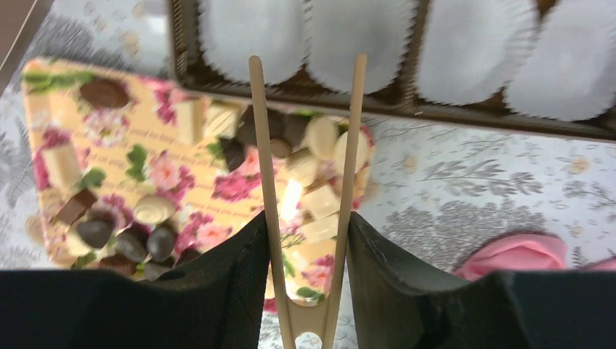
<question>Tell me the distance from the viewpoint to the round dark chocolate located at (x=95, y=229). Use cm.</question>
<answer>30 centimeters</answer>
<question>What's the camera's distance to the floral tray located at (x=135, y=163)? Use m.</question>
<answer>0.29 meters</answer>
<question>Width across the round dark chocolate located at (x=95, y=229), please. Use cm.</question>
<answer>3 centimeters</answer>
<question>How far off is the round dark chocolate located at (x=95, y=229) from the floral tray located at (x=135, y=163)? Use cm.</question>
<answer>8 centimeters</answer>
